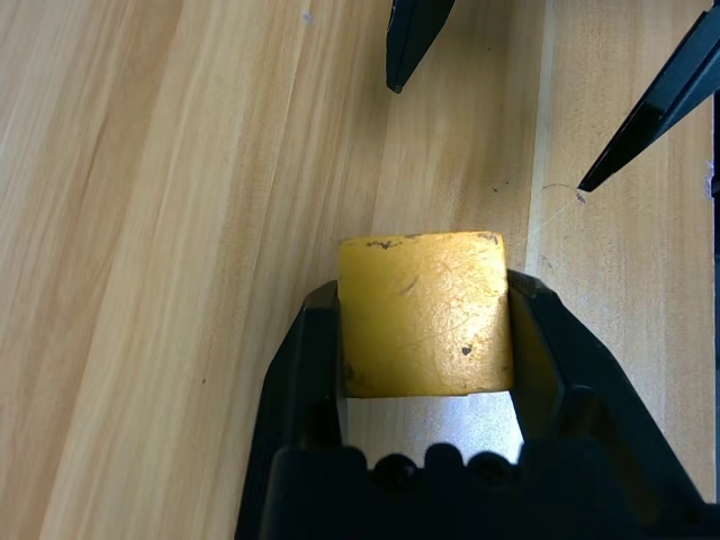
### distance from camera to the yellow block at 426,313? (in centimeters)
10.6cm

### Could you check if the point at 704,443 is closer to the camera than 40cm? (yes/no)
Yes

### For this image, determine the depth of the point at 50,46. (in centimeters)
27.9cm

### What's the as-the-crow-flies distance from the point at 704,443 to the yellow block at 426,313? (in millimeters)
184mm

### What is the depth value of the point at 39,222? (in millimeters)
256mm

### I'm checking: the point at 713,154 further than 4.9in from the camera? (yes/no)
Yes

